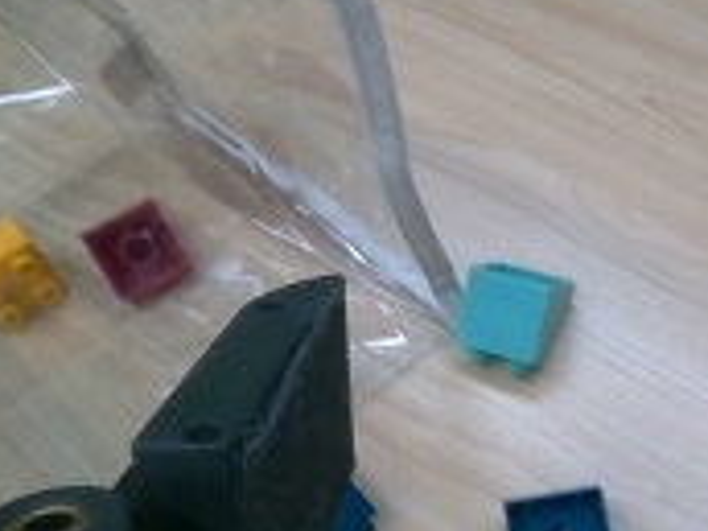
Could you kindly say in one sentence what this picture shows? It shows a dark gripper finger above a light wood-grain surface with colourful toy bricks and a clear plastic bag.
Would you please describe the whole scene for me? Several toy bricks, including yellow, dark pinkish-red, teal and dark blue ones, are spread around a light wood-grain surface. A clear plastic bag with a greyish strip along it covers much of the upper left. A dark gripper finger reaches in from the bottom of the view.
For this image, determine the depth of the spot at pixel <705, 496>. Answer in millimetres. It's about 276 mm away.
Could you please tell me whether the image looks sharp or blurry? Rather soft and blurry.
